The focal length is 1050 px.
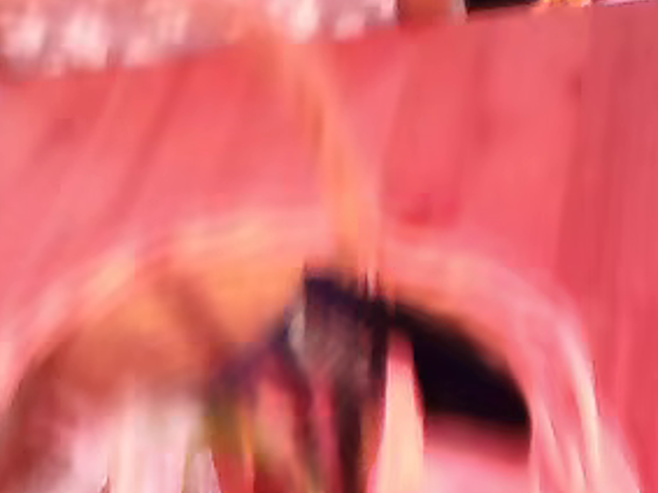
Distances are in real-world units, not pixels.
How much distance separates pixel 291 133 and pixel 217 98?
6.5cm

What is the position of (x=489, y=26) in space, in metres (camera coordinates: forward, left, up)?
(0.568, -0.084, 0.115)

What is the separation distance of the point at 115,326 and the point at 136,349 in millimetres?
13

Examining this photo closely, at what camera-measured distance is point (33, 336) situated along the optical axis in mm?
354

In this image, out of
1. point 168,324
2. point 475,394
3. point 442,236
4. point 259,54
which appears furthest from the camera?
point 259,54

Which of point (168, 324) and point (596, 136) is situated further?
point (596, 136)

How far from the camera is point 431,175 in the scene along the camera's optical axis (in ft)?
1.67

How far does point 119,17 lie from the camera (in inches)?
25.51

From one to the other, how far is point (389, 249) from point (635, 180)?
18.6 centimetres

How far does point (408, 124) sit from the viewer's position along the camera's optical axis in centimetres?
53.8

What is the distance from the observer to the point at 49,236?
0.57 meters

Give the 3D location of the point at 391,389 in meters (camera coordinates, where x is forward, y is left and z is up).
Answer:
(0.317, -0.019, -0.043)

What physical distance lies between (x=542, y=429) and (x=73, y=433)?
16.0 cm

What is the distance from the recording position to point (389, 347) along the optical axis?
322 millimetres

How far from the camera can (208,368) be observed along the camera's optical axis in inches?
14.32

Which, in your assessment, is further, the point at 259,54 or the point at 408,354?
the point at 259,54

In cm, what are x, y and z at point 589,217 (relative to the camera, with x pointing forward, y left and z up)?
(45.9, -11.2, 1.2)

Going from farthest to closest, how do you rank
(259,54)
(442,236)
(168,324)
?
(259,54)
(442,236)
(168,324)

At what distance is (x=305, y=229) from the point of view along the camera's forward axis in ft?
1.13

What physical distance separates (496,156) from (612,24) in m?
0.10

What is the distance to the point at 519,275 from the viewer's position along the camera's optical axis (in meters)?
0.45

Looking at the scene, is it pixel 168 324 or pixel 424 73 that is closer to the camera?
pixel 168 324

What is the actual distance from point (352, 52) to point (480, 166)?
0.13 metres
